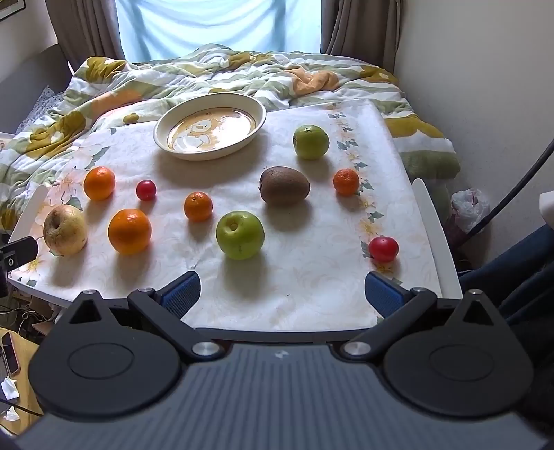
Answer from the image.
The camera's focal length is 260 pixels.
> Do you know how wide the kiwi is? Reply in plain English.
A grasp on the kiwi requires a jaw opening of about 0.063 m.
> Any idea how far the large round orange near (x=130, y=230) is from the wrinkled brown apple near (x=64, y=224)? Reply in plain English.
Taking depth into account, the large round orange near (x=130, y=230) and the wrinkled brown apple near (x=64, y=224) are 0.109 m apart.
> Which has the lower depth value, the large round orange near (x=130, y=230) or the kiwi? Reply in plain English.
Comparing how far the large round orange near (x=130, y=230) and the kiwi are from the camera, the nearer is the large round orange.
